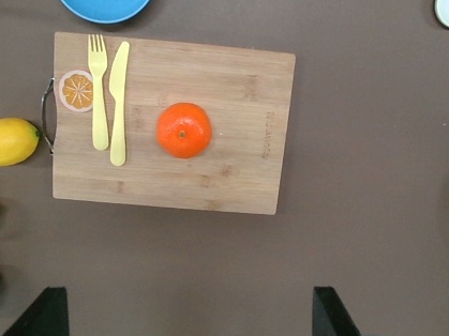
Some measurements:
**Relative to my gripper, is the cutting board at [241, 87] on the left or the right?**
Pretty sure it's right.

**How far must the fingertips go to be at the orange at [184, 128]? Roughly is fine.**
38 centimetres.

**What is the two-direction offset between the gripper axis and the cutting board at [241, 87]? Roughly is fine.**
Shift 4 centimetres right and 10 centimetres up.

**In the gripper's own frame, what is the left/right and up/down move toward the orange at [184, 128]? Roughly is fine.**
You'd move 3 centimetres left and 4 centimetres up.

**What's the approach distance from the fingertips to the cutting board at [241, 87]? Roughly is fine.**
Approx. 43 centimetres.

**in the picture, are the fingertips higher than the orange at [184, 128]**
No.

